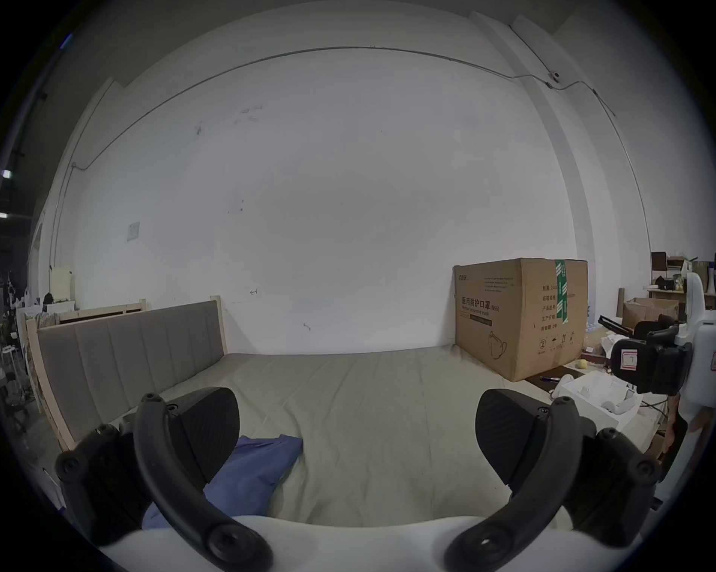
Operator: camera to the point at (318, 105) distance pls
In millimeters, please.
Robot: 1227 mm
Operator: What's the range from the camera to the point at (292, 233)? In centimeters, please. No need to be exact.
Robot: 125 cm
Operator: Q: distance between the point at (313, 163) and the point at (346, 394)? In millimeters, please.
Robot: 1341 mm
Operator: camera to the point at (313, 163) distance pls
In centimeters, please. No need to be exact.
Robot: 124 cm
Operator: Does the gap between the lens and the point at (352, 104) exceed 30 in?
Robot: Yep
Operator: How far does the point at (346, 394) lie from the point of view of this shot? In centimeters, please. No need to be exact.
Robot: 75 cm
